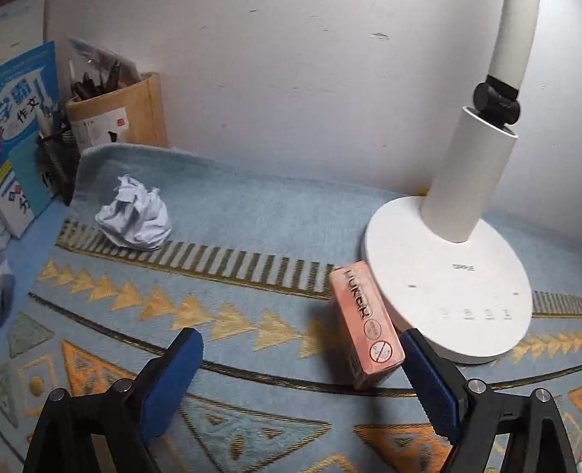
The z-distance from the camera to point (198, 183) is 23 centimeters.
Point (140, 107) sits 17 centimeters from the camera.
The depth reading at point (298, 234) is 20 centimeters.
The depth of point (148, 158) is 19 centimeters.
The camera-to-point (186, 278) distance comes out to 17 centimeters.
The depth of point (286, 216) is 21 centimeters.
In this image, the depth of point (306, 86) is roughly 20 centimeters.
